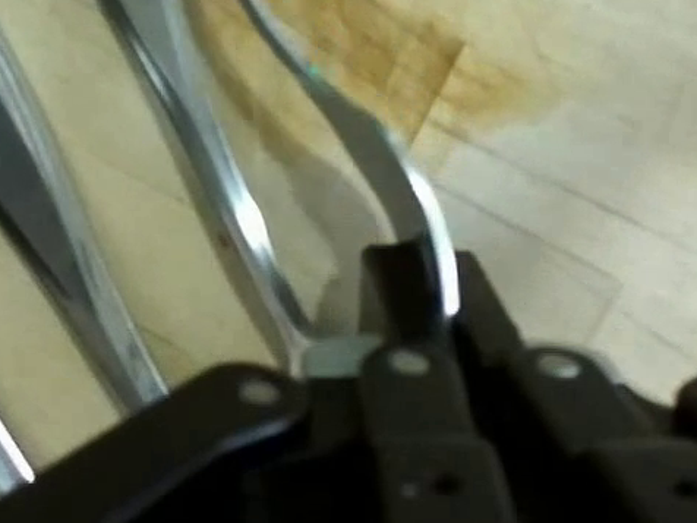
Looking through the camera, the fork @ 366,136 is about eighteen centimetres away.
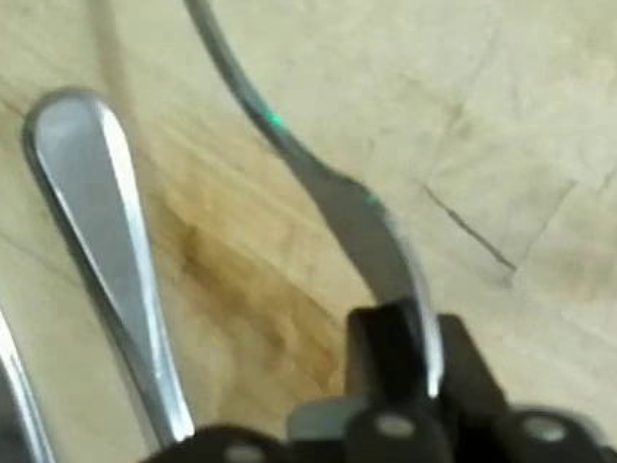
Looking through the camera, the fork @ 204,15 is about twenty-two centimetres away.
